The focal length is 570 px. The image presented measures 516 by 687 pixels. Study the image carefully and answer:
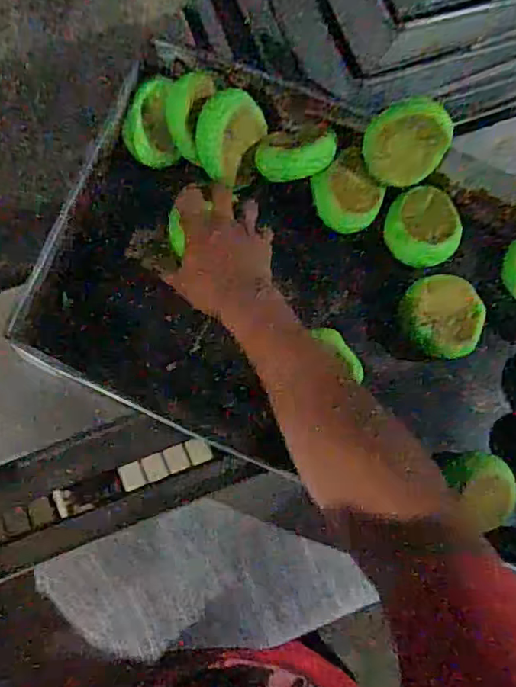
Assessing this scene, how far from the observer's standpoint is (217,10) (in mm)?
655

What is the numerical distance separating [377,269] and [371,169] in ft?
0.336

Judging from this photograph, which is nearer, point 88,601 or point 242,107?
point 88,601

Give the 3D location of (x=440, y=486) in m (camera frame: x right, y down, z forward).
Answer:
(0.172, 0.136, 0.540)

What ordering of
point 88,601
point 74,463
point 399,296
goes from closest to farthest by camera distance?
1. point 88,601
2. point 74,463
3. point 399,296

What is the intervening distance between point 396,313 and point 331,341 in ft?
0.262

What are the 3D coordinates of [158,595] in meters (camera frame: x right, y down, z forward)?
(-0.098, 0.248, 0.521)

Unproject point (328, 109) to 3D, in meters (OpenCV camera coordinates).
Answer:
(0.069, -0.236, 0.642)

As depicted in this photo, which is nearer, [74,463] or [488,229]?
[74,463]

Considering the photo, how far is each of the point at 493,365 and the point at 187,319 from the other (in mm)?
324

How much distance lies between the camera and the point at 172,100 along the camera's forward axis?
608 mm

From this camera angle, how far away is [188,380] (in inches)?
23.11

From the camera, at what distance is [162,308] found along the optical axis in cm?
60.0

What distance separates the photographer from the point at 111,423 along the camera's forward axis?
585mm

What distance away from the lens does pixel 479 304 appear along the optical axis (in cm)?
63.0

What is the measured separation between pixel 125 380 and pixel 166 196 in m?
0.197

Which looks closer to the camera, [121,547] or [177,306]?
[121,547]

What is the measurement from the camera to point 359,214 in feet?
2.148

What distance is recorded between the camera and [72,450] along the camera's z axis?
0.571 metres

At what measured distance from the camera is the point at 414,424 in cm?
57.0

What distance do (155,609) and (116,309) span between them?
308 millimetres

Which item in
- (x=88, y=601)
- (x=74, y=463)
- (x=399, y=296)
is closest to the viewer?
(x=88, y=601)

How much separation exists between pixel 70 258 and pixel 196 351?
6.27 inches
